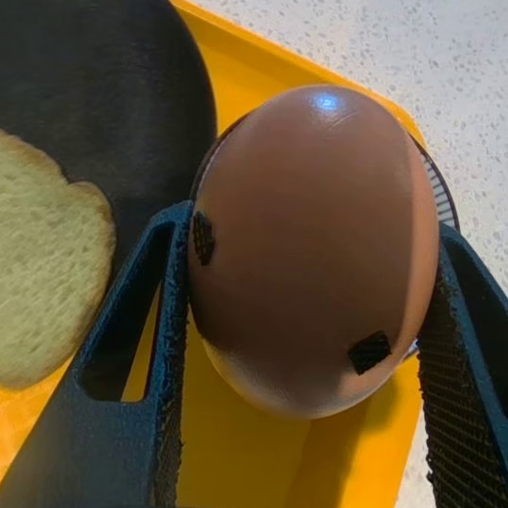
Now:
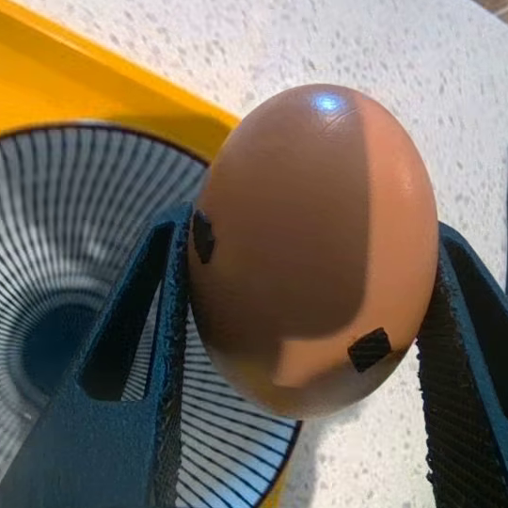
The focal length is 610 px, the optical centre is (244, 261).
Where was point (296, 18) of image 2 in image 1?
[422, 30]
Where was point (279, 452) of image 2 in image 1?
hidden
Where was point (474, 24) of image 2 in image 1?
out of view
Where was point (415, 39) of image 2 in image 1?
out of view
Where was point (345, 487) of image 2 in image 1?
hidden
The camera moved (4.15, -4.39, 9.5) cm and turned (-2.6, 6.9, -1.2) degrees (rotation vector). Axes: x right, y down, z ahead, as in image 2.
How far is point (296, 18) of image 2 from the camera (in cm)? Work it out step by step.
Same point in image 1: (422, 30)
Lens distortion: small
Corrected for the turn = (422, 30) rotated by (2.6, -6.9, 1.2) degrees = (352, 8)
Disparity in x = 352 - 296 = 56 px
Pixels from centre = 352 - 244 = 108 px
Depth = (focal length · move right - pixels from centre · move ahead) / disparity = (610 · 4.15 - 108 · 9.5) / 56 = (2531.5 - 1026) / 56 = 1505.5 / 56 = 26.9 cm
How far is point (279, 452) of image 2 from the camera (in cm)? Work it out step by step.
Same point in image 1: hidden, so can't triangulate
Depth by eye ≈ 16.7 cm
